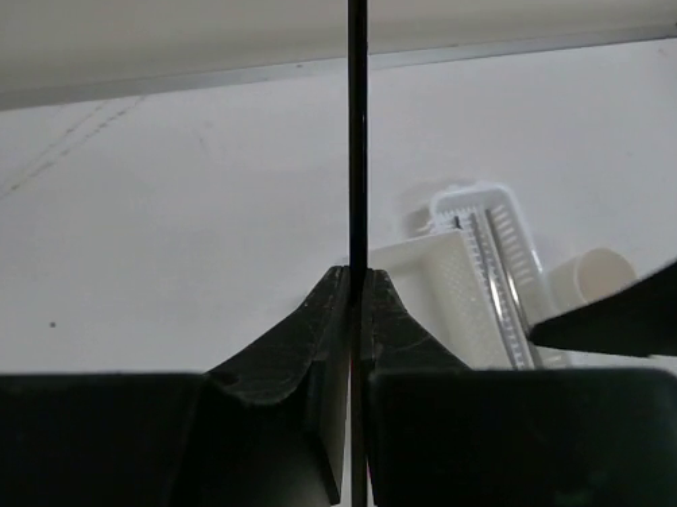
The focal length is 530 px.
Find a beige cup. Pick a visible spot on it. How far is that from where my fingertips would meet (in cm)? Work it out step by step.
Where the fingertips would meet: at (355, 279), depth ≈ 14.9 cm
Beige cup: at (598, 274), depth ≈ 57.5 cm
Forward = object depth − fingertip depth = 57.5 − 14.9 = 42.6 cm
Right of the fingertips ≈ 24.9 cm
Down from the fingertips ≈ 4.1 cm
Straight-line distance = √(forward² + right² + down²) = √(42.6² + 24.9² + 4.1²) = 49.5 cm
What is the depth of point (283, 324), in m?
0.101
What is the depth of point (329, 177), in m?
0.576
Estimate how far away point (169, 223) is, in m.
0.514
